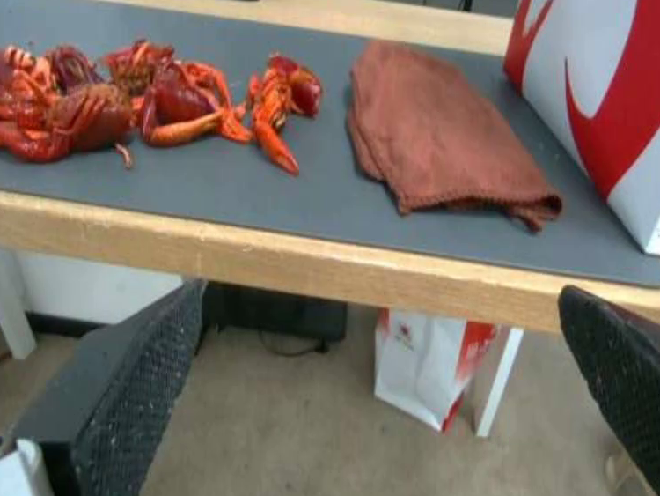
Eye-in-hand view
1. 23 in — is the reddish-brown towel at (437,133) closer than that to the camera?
Yes
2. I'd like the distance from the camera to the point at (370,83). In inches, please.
Around 15.2 in
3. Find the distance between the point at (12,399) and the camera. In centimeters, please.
Around 111.0 cm
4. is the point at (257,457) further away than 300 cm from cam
No
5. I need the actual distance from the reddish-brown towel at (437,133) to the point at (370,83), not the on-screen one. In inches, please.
Around 3.6 in
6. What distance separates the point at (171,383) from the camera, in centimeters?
Around 9.8 cm
